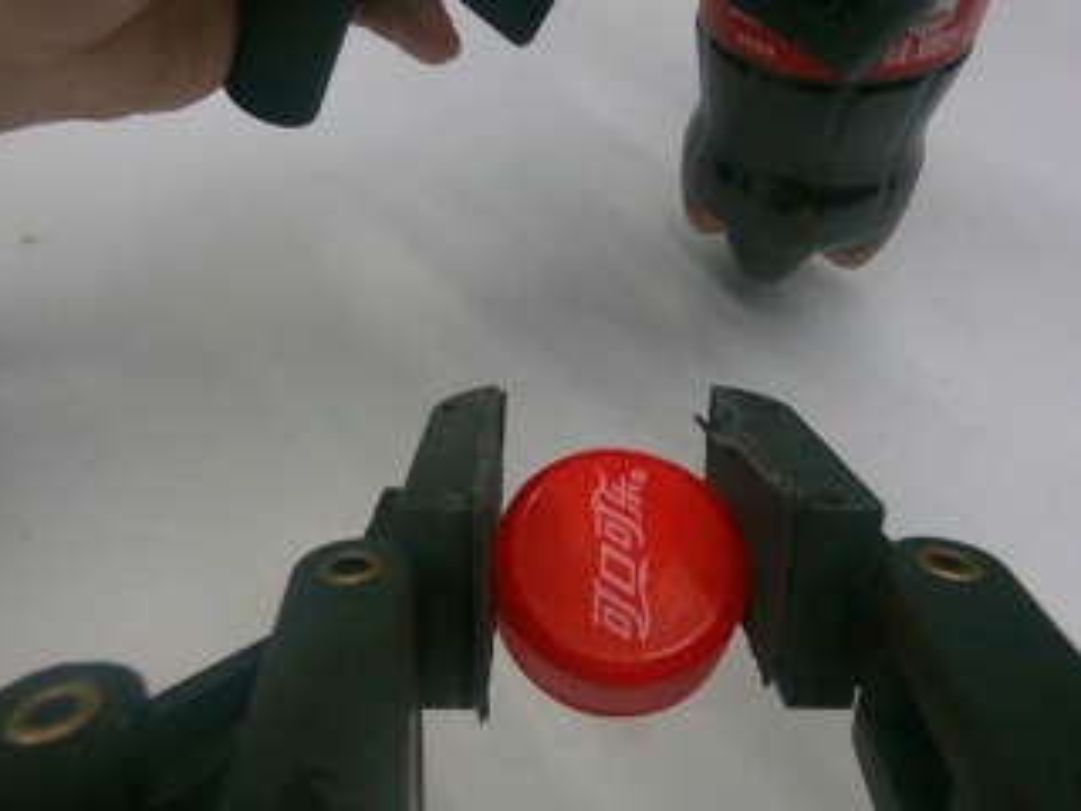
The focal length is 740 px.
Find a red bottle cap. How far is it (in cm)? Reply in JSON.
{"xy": [623, 579], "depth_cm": 8.1}
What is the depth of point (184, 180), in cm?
29.6
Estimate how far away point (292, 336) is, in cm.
24.8
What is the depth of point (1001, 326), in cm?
22.3
